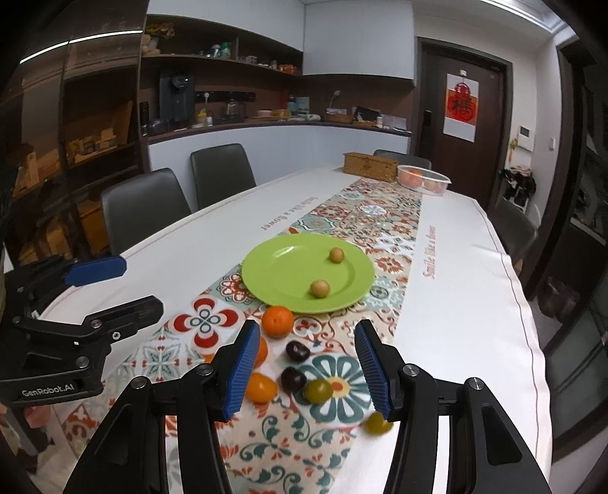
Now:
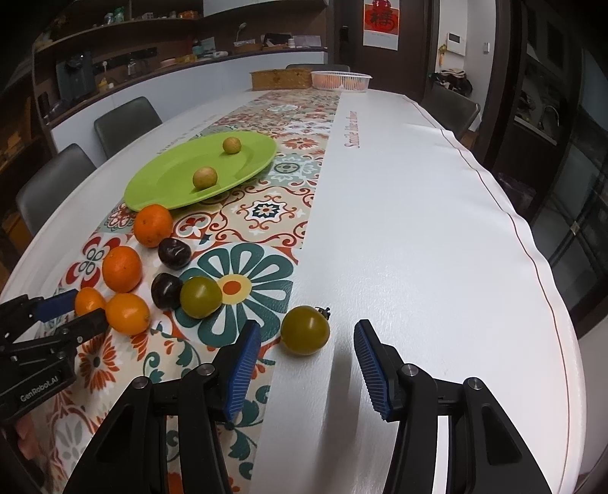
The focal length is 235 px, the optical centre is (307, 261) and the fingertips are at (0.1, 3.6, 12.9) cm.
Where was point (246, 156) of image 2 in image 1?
[348, 272]
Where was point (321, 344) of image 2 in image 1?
[388, 431]
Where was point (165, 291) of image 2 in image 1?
[294, 381]
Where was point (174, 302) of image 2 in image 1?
[297, 388]
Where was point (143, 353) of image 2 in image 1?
[263, 414]
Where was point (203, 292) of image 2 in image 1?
[322, 388]
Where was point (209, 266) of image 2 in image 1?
[321, 366]
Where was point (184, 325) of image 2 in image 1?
[299, 403]
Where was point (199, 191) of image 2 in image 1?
[313, 300]
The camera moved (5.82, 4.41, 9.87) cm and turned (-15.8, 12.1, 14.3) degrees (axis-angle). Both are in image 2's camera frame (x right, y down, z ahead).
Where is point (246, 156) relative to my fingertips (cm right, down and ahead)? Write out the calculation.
Match in image 1: (348, 272)
Lens distortion: too large to triangulate
Depth by eye ~ 28.8 cm
Right of the camera ~ -8.3 cm
Down from the camera ~ -14.2 cm
From the fingertips = (right, down, depth) - fingertips = (-8.3, -14.2, 28.8) - (0.1, 3.6, 12.9) = (-8.4, -17.8, 15.9) cm
Would the fingertips close on that exact spot? no
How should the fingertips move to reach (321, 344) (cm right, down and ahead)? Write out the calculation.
Match in image 1: (388, 431)
Lens distortion: too large to triangulate
Depth by eye ~ 12.1 cm
Right of the camera ~ 0.8 cm
Down from the camera ~ 4.5 cm
From the fingertips = (right, down, depth) - fingertips = (0.8, 4.5, 12.1) - (0.1, 3.6, 12.9) = (0.7, 0.9, -0.8) cm
Would the fingertips close on that exact spot? yes
